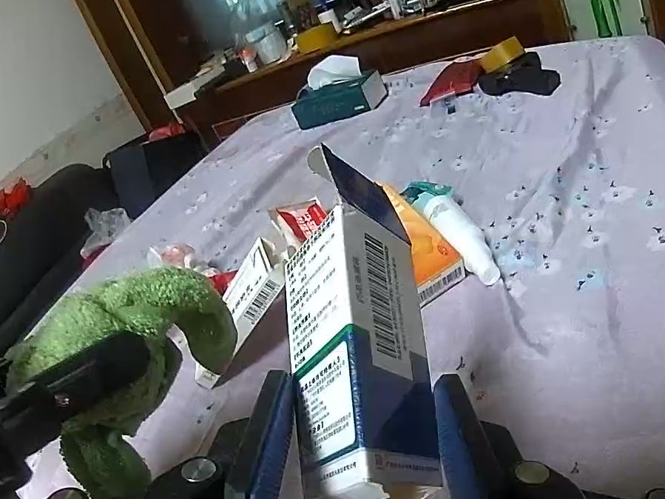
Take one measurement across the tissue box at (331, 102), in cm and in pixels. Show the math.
True span ≈ 16.5 cm
Edges: (293, 113), (385, 87)
Span in pixels = √((385 - 293)² + (113 - 87)²) = 96 px
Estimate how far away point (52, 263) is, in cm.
127.4
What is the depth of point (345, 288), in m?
0.109
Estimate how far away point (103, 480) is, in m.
0.152
